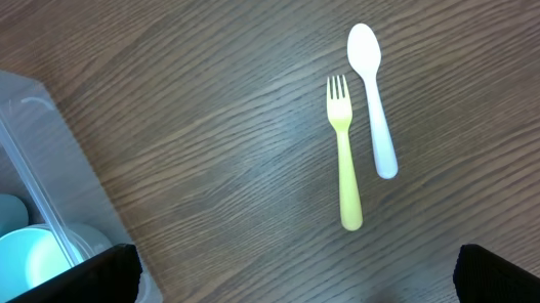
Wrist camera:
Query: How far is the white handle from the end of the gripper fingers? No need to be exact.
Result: 27 centimetres
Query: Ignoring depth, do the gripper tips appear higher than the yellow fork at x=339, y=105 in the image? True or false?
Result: False
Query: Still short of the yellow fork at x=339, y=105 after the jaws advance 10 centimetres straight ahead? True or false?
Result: True
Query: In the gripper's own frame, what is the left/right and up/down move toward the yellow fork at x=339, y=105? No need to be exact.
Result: 5 centimetres right, then 4 centimetres down
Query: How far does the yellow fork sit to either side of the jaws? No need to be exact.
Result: 5 centimetres right
